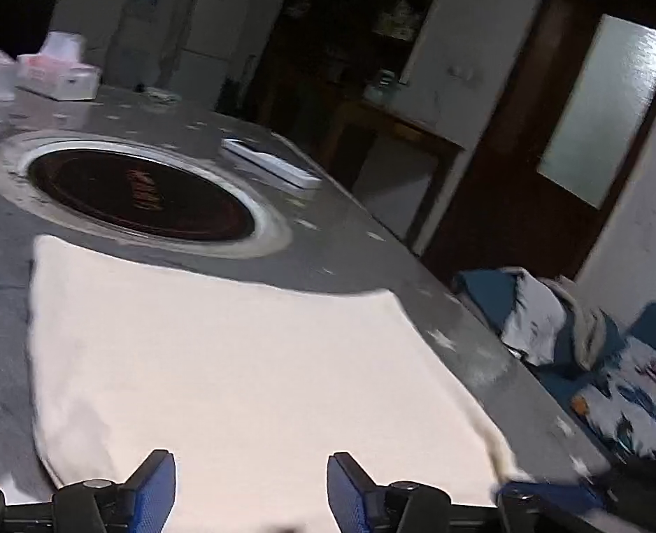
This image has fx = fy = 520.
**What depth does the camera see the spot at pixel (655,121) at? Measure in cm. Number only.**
174.8

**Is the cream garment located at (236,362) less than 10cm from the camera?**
no

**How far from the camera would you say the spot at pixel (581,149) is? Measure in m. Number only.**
2.325

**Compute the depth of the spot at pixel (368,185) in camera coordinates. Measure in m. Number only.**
3.256

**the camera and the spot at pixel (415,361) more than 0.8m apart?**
no

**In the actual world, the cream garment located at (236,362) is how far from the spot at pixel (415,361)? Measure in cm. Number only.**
14.7

